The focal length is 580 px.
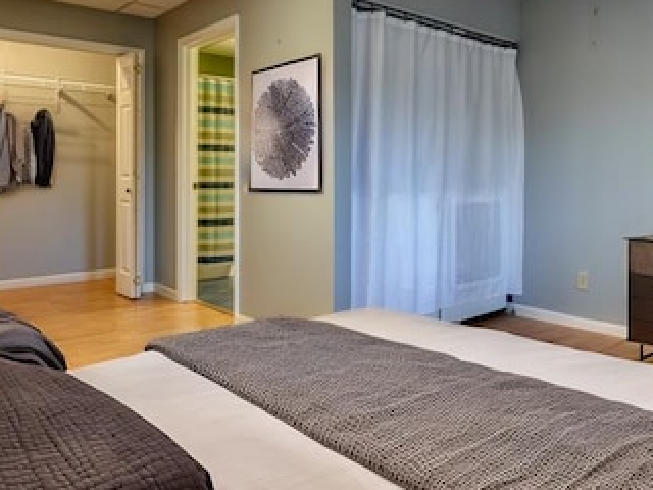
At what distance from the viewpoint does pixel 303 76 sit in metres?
3.61

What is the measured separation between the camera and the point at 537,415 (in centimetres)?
124

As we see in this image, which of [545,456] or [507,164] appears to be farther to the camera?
[507,164]

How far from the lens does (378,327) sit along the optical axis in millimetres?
2128

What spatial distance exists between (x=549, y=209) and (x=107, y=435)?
149 inches

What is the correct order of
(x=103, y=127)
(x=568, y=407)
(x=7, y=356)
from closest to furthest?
1. (x=568, y=407)
2. (x=7, y=356)
3. (x=103, y=127)

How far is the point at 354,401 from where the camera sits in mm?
1399

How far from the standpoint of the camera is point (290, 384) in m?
1.54

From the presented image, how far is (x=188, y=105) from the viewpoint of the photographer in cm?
521

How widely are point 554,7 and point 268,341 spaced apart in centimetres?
343

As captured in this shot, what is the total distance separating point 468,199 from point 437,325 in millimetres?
2142

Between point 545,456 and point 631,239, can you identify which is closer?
point 545,456

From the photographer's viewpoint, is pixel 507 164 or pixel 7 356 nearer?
pixel 7 356

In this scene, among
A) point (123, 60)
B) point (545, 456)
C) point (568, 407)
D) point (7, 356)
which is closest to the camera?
point (545, 456)

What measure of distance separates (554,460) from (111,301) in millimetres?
5051

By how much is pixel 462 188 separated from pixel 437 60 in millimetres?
921

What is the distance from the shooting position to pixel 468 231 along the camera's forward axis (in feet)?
13.5

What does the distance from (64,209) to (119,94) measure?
1.50 metres

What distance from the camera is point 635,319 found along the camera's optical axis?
321 cm

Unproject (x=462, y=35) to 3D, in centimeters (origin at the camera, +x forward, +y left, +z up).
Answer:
(389, -96, 148)

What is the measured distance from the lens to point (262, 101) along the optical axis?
4.03 metres

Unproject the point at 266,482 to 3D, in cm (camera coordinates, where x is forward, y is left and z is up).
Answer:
(113, 9, -41)

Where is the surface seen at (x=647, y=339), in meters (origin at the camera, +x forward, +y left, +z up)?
(3.16, -1.88, -0.57)
